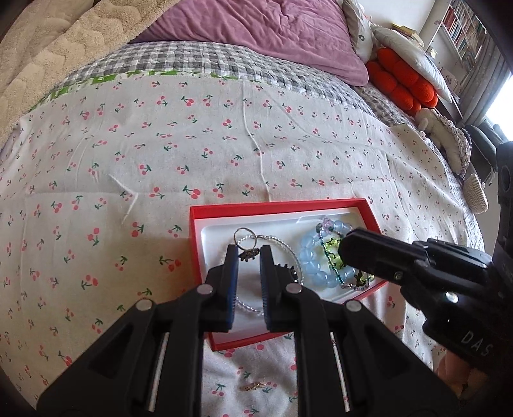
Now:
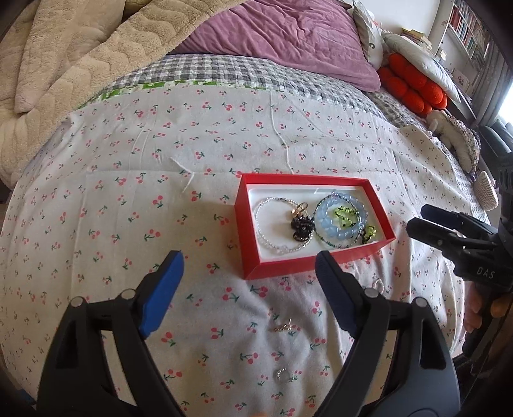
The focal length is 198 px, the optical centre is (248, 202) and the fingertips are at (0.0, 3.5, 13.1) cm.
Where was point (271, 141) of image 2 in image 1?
[240, 146]
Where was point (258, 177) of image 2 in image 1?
[211, 209]
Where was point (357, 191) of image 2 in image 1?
[351, 214]
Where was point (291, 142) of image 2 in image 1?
[267, 146]
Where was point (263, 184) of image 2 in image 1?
[219, 218]
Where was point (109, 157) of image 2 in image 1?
[46, 175]
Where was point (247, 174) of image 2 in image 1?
[196, 206]
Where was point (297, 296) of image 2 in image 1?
[272, 355]
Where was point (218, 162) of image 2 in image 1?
[169, 177]
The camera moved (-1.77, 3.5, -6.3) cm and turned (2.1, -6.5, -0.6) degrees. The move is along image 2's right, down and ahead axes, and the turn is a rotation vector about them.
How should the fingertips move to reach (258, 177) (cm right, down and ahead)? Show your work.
In image 1: (211, 209)
Lens distortion: small
With the camera's turn undone = (211, 209) rotated by (-2.1, 6.5, 0.6) degrees = (234, 216)
Disparity in y = 216 - 177 = 39 px
Pixels from centre = 216 - 202 = 14 px
Depth = (focal length × move down - pixels from centre × move ahead) / disparity = (198 × 3.5 - 14 × (-6.3)) / 39 = (693 - (-88.2)) / 39 = 781.2 / 39 = 20.0 cm
Right of the camera = (x - centre x) × depth / focal length = (258 - 248) × 20.0 / 198 = 1.0 cm
Down from the camera = (y - centre y) × depth / focal length = (177 - 202) × 20.0 / 198 = -2.5 cm
Offset = (right, down, depth) - fingertips = (1.0, -2.5, 20.0) - (0.0, 3.5, 13.1) = (1.0, -6.0, 6.9) cm
If I closed now, would that point be between the fingertips? no
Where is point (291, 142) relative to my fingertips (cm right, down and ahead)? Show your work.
In image 1: (267, 146)
Lens distortion: too large to triangulate
Estimated depth ≈ 30.0 cm
Right of the camera ≈ 6.9 cm
Down from the camera ≈ -9.6 cm
Offset = (right, down, depth) - fingertips = (6.9, -9.6, 30.0) - (0.0, 3.5, 13.1) = (6.9, -13.1, 16.9) cm
If I closed now, would that point be between the fingertips? no
